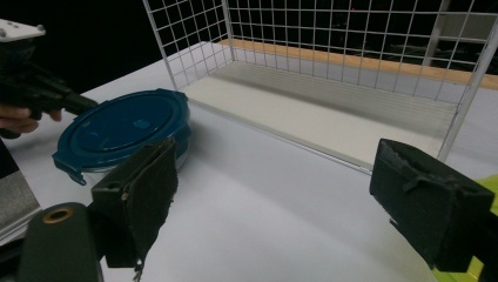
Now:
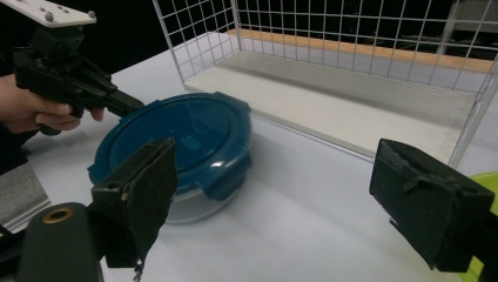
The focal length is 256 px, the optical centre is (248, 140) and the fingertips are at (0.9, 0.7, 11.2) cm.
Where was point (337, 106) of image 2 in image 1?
[327, 116]
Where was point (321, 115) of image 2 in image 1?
[311, 125]
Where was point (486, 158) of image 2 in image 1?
[466, 166]
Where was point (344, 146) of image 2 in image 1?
[334, 155]
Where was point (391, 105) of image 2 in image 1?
[378, 115]
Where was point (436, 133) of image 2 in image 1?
[420, 142]
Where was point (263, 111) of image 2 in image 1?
[255, 121]
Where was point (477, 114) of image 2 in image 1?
[455, 124]
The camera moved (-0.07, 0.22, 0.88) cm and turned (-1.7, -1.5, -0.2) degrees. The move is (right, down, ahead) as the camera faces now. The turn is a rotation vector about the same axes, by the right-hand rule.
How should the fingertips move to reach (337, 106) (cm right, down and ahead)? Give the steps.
In image 1: (327, 116)
Lens distortion: small
Without the rotation = (327, 116) rotated by (1.7, 1.5, 0.2) degrees = (335, 108)
Shift in x = 335 − 337 = -2 px, too small to triangulate
Estimated depth ≈ 32.8 cm
Right of the camera = (x − centre x) × depth ÷ focal length = (337 − 248) × 32.8 ÷ 256 = 11.4 cm
Down from the camera = (y − centre y) × depth ÷ focal length = (106 − 140) × 32.8 ÷ 256 = -4.4 cm
Offset = (right, down, depth) − fingertips = (11.4, -4.4, 32.8) − (0.9, 0.7, 11.2) = (10.5, -5.1, 21.6) cm
Between the fingers? no
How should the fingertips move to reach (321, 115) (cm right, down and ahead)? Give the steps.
In image 1: (311, 125)
Lens distortion: small
Without the rotation = (311, 125) rotated by (1.7, 1.5, 0.2) degrees = (318, 117)
Shift in x = 318 − 321 = -3 px, too small to triangulate
Estimated depth ≈ 31.8 cm
Right of the camera = (x − centre x) × depth ÷ focal length = (321 − 248) × 31.8 ÷ 256 = 9.1 cm
Down from the camera = (y − centre y) × depth ÷ focal length = (115 − 140) × 31.8 ÷ 256 = -3.1 cm
Offset = (right, down, depth) − fingertips = (9.1, -3.1, 31.8) − (0.9, 0.7, 11.2) = (8.2, -3.8, 20.6) cm
Between the fingers? no
